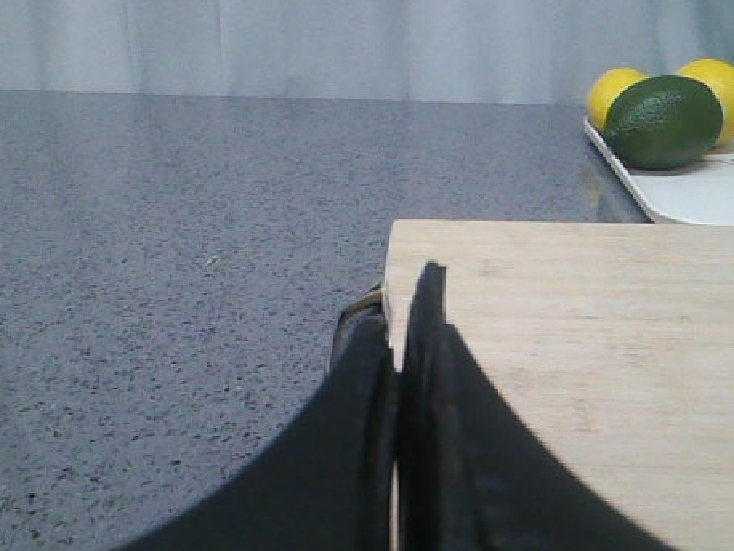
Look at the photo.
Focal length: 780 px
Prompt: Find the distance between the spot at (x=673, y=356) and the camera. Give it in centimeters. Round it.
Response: Somewhere near 29 centimeters.

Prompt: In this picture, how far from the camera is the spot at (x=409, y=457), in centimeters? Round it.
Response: That's 11 centimeters.

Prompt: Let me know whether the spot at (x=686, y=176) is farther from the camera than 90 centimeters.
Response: No.

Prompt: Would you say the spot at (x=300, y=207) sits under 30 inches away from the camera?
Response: Yes.

